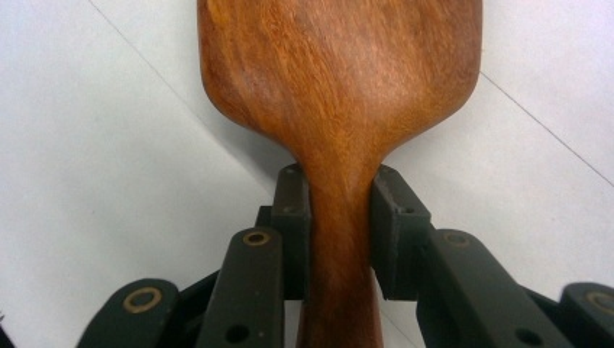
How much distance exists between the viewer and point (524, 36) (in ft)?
0.407

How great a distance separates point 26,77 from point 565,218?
0.730 ft

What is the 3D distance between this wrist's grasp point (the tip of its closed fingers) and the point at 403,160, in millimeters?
31

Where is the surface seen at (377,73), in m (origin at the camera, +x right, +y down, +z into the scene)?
(0.018, -0.025, 0.079)

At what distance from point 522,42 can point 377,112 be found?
0.289 feet

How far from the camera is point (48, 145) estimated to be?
12.9cm

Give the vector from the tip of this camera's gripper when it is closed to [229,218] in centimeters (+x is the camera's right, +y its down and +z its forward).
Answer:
(-3.8, 1.1, 0.9)

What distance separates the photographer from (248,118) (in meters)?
0.081

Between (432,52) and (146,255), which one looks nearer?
(432,52)

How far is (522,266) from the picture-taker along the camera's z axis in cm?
11.3

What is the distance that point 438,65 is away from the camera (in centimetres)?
8.0

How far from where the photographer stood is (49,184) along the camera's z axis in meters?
0.127

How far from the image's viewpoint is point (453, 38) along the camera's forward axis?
3.15 inches

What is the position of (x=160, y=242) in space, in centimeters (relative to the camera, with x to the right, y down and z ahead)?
(-5.7, 2.7, 12.1)

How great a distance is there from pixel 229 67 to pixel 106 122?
0.081 meters

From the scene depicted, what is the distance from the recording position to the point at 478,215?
116 mm

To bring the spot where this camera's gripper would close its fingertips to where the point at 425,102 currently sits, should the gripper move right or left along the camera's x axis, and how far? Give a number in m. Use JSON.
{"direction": "right", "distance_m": 0.022}

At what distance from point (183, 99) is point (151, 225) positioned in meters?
0.052

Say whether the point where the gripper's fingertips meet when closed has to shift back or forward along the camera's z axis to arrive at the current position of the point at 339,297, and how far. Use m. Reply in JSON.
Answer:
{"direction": "back", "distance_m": 0.033}

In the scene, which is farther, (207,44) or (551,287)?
(551,287)

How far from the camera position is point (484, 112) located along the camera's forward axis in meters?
0.121

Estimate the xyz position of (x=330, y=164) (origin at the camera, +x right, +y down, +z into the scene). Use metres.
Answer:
(0.006, -0.002, 0.081)

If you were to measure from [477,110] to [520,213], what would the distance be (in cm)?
4.2

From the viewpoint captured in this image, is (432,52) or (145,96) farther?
(145,96)

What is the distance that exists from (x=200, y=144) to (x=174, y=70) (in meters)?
0.034
